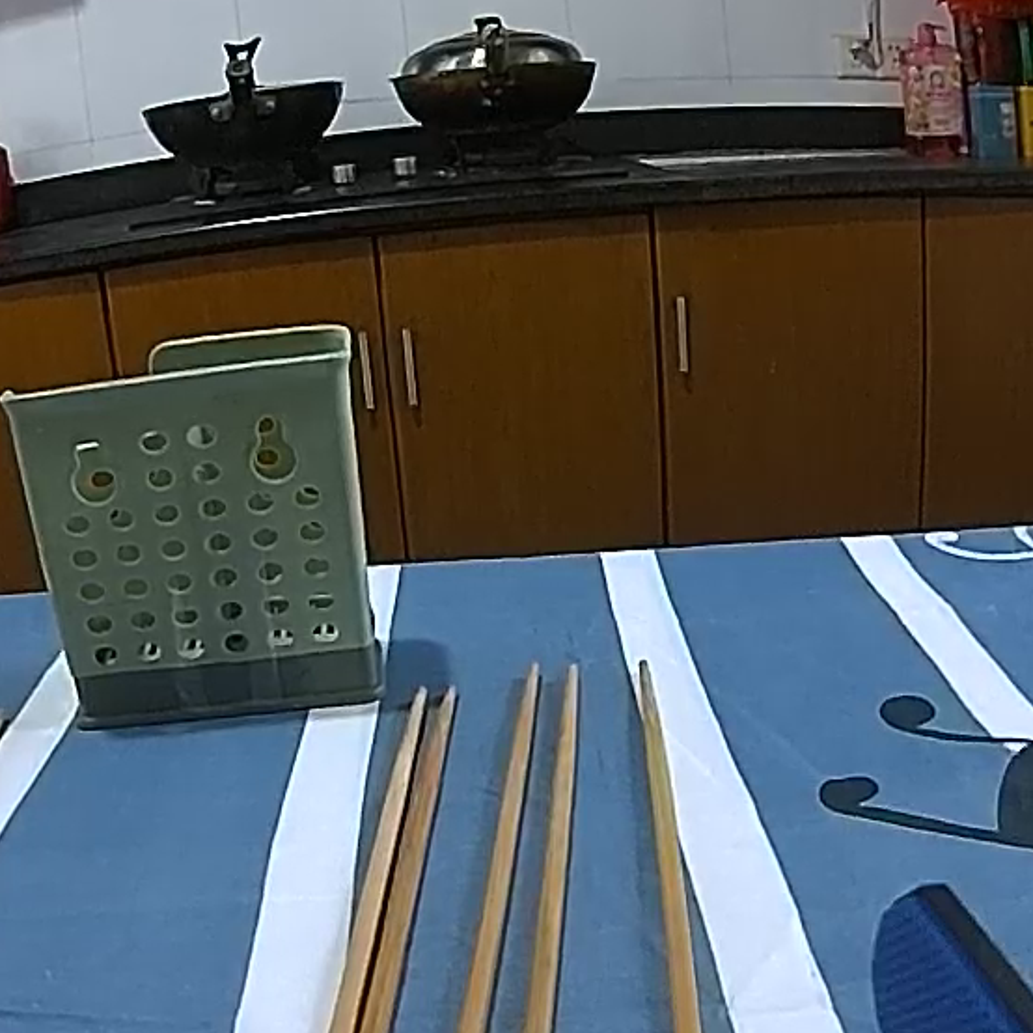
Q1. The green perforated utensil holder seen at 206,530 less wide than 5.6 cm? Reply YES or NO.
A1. NO.

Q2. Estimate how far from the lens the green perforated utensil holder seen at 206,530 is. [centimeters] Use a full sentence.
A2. In this image, the depth of the green perforated utensil holder seen at 206,530 is roughly 43.3 cm.

